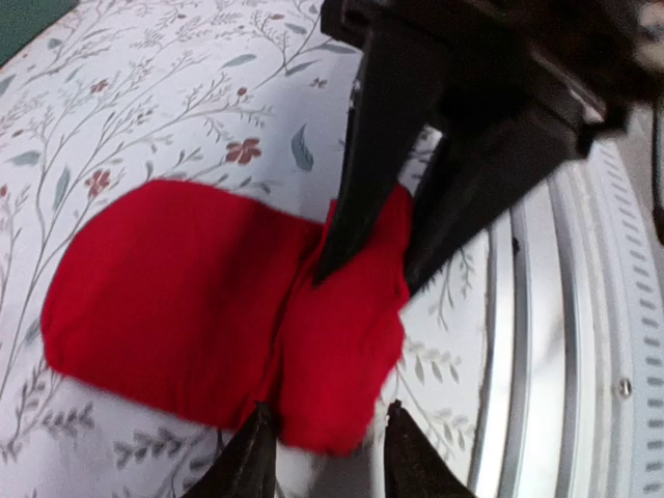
[INFO] the metal rail at pixel [550, 363] distance from the spot at [584, 430]: 4 centimeters
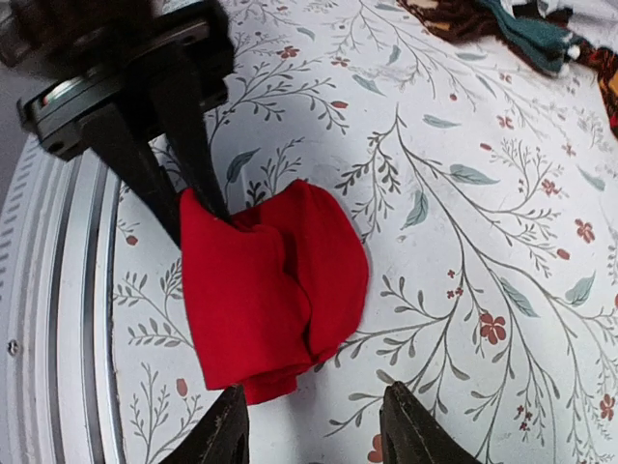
[INFO] the spot at [308, 387] distance from the socks at pixel [270, 280]: 5 centimeters
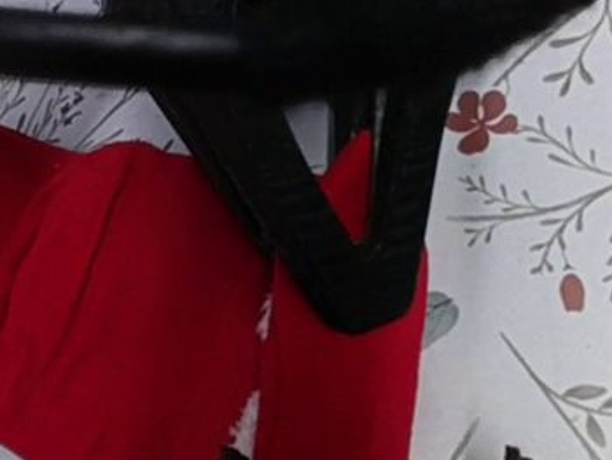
[INFO] the spot at [249, 132] distance from the spot at [144, 158]: 6 centimeters
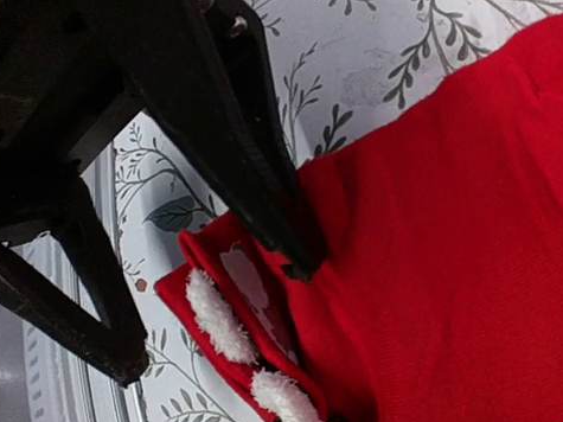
[INFO] the spot at [2, 40] distance from the spot at [43, 413]: 22 centimeters
